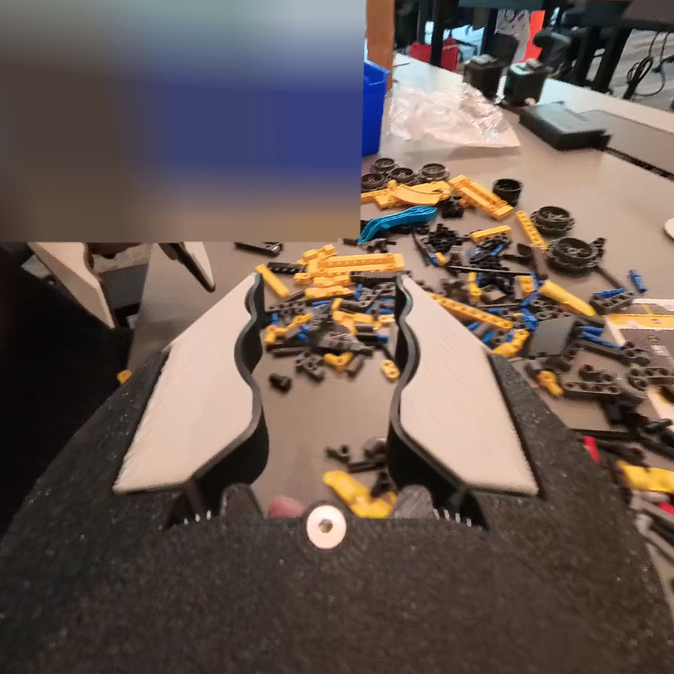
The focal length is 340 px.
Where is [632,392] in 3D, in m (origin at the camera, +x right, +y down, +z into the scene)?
(0.178, 0.032, 0.210)

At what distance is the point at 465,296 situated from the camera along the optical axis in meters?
0.277

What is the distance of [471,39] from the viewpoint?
152.27 inches

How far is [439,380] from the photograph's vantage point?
0.085m

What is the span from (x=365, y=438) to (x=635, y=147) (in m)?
0.532

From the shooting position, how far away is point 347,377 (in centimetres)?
24.5

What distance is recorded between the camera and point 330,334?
259mm

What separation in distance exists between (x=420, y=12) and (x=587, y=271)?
433.7 cm

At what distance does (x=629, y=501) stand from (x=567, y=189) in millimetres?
343

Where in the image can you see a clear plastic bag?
(442, 120)

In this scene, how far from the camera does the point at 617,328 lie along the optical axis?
249 mm

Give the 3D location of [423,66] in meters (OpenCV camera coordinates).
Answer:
(0.248, -0.777, 0.911)

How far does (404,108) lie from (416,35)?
438.7cm

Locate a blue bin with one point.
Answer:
(372, 111)

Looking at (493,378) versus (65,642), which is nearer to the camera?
(65,642)

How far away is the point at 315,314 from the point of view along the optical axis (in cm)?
28.4

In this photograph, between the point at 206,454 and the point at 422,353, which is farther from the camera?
the point at 422,353

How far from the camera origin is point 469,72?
0.605 m

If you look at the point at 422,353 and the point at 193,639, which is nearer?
the point at 193,639
